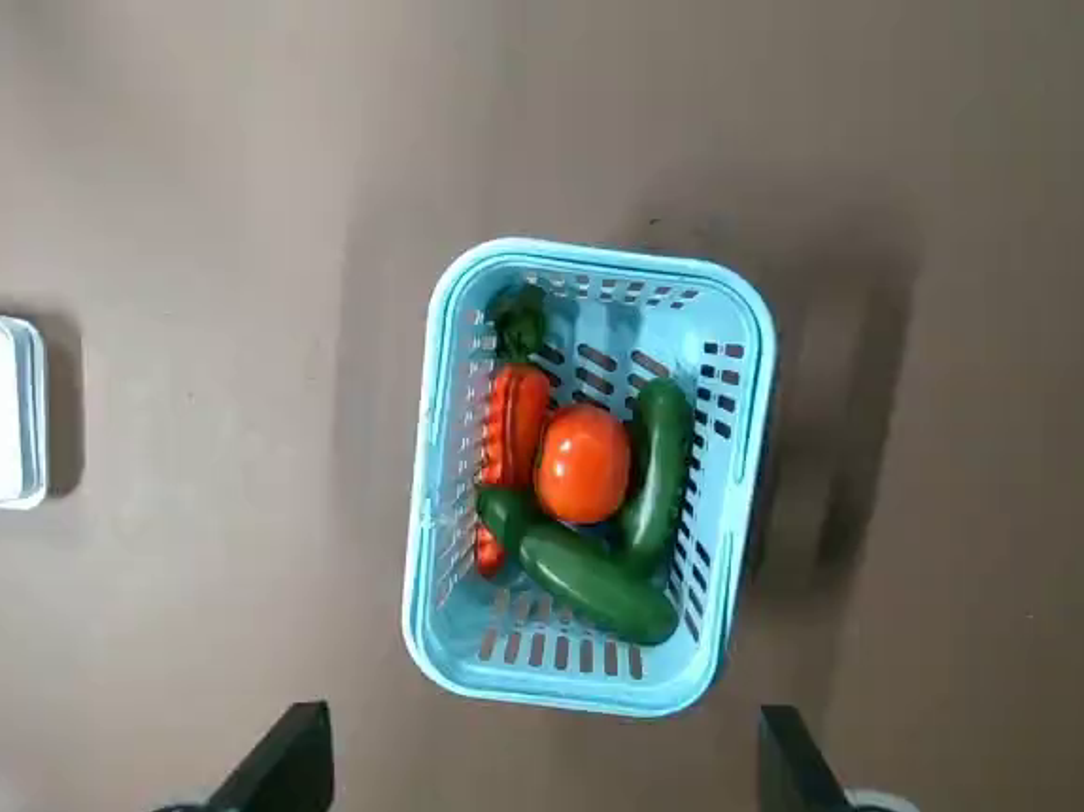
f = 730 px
Operator: How broad is the tomato?
Robot: Approx. 6.6 cm.
Operator: how far away is the tomato from the camera in this shot
Robot: Approx. 50.2 cm.
Operator: How far is the tomato at x=582, y=465 located from the light-blue shopping basket at x=731, y=565?
Robot: Approx. 12.5 cm.
